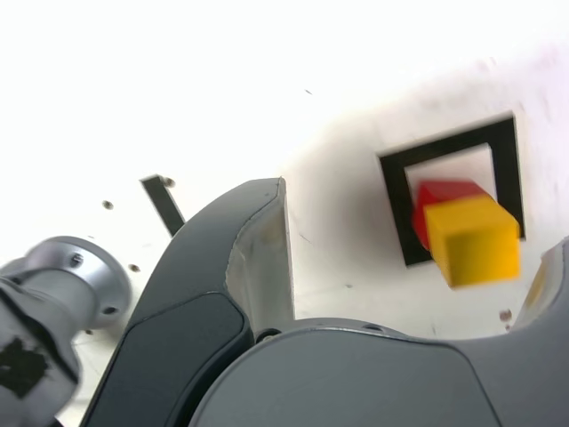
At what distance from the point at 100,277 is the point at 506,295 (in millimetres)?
371

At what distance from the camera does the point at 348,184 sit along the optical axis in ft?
0.91

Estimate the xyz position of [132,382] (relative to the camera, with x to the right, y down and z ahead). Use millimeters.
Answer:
(-26, 30, 61)

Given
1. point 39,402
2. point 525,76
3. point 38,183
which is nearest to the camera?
point 525,76

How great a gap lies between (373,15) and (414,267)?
0.20 metres

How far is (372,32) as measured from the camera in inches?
9.07

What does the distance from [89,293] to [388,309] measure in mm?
279

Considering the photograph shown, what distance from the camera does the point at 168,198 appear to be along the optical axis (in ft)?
0.97

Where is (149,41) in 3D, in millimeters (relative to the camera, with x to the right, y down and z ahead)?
(-94, -123, 245)

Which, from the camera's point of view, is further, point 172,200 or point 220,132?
point 172,200

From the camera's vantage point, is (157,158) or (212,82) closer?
(212,82)

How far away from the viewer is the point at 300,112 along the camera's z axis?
0.842ft

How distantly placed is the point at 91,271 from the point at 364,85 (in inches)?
11.25

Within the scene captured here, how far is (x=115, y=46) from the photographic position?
249 mm

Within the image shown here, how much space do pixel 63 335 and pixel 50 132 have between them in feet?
0.55

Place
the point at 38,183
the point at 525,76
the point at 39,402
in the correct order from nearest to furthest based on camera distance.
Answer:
the point at 525,76 → the point at 39,402 → the point at 38,183

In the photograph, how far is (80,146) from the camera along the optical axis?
285 mm

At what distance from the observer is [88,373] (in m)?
0.41

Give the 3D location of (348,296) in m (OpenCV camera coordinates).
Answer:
(0.063, 0.077, 0.323)

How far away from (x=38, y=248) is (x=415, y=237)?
0.34 m

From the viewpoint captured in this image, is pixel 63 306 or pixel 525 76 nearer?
pixel 525 76

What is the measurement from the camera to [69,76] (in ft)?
0.86

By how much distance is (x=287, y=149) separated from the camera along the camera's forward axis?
26.9cm
